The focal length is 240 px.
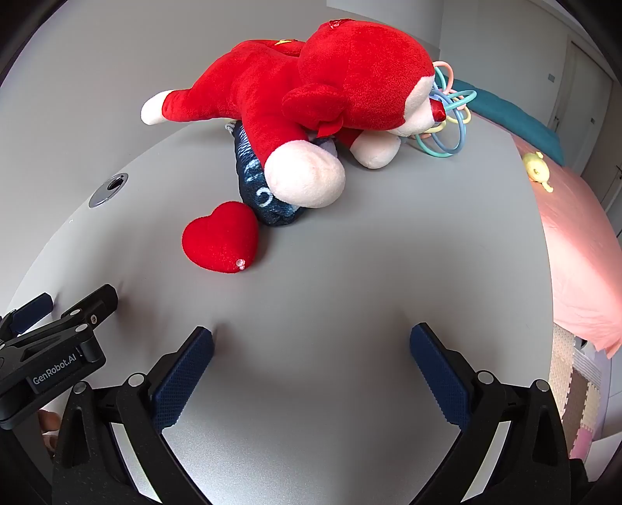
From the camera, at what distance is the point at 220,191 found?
20.4 cm

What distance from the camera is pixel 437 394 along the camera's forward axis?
0.257 ft

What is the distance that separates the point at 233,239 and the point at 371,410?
4.73 inches

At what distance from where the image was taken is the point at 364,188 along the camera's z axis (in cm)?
20.5

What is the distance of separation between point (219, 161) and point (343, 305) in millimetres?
210

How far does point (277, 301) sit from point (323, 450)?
0.298ft

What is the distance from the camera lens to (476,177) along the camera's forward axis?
8.97 inches

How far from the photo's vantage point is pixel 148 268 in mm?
156

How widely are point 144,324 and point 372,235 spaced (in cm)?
17.7

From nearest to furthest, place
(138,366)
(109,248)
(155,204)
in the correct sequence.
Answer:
1. (138,366)
2. (109,248)
3. (155,204)

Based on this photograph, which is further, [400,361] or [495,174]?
[495,174]

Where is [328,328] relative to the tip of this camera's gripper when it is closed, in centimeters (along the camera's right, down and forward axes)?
(0.9, 0.2, 0.5)

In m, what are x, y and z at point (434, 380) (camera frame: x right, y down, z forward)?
(0.054, 0.052, 0.084)

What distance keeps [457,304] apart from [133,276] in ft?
0.796

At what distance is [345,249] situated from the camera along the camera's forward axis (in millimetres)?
167

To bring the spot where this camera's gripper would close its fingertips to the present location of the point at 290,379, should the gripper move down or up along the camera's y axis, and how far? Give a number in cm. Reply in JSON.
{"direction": "down", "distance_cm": 2.6}

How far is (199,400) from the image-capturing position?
104mm

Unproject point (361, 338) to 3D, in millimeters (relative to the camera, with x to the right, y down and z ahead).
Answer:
(29, 44, 129)

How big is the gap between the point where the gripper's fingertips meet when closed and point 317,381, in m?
0.031

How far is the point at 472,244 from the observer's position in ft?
0.554

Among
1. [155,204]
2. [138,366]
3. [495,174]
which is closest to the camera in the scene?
[138,366]

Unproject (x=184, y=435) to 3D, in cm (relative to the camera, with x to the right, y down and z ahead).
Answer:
(-7.0, 9.5, 9.1)

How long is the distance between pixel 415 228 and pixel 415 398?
127mm

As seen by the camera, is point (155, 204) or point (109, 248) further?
point (155, 204)

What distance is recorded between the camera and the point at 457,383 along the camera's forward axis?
0.066 meters

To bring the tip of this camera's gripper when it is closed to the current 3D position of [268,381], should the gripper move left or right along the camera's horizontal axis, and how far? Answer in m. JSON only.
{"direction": "left", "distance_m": 0.024}
